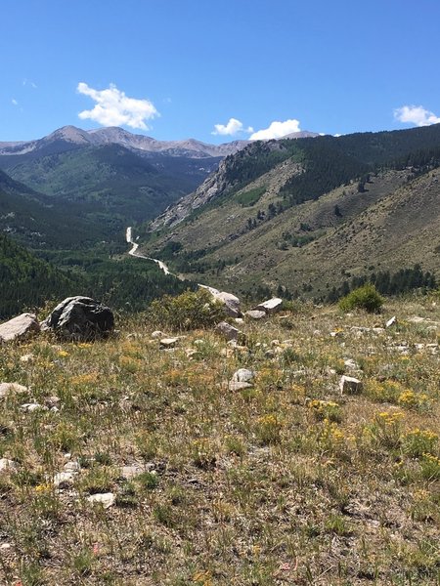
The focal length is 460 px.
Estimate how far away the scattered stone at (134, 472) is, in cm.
691.0
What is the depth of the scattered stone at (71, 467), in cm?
696.9
